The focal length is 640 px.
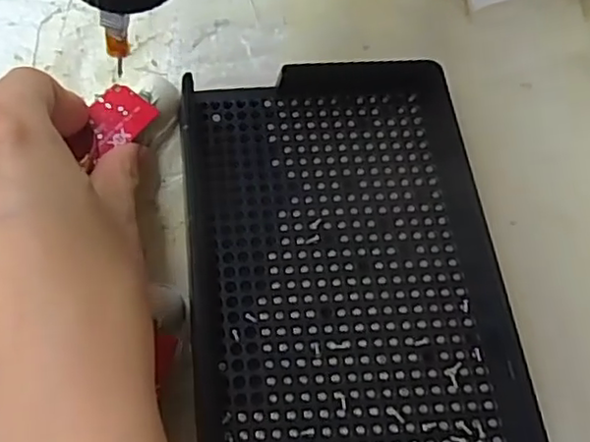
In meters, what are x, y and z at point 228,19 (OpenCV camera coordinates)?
(-0.028, -0.084, 0.257)

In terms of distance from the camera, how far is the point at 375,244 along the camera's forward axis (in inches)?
8.47

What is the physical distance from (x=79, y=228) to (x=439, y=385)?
11.6cm

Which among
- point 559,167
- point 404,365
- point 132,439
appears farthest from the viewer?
point 559,167

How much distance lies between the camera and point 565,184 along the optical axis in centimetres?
25.2

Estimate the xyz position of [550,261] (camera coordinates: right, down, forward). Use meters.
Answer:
(0.084, 0.012, 0.239)

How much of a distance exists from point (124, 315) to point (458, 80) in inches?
6.83

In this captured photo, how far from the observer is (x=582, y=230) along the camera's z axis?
246 millimetres

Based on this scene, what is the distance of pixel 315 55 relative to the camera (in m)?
0.258

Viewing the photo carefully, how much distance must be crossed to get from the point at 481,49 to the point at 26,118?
0.620 ft

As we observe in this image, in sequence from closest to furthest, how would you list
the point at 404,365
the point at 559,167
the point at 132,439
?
the point at 132,439 → the point at 404,365 → the point at 559,167

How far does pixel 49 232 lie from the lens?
137 millimetres

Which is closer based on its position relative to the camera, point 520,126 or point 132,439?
point 132,439

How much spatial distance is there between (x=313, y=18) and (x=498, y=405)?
157mm

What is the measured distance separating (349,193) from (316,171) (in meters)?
0.013

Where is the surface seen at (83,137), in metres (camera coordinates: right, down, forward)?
(-0.072, -0.029, 0.208)

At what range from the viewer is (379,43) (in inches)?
10.36

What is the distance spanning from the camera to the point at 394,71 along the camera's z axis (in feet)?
0.748

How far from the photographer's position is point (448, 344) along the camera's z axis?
20.7cm

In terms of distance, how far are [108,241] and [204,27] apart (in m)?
0.134

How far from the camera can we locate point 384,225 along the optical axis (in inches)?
8.58
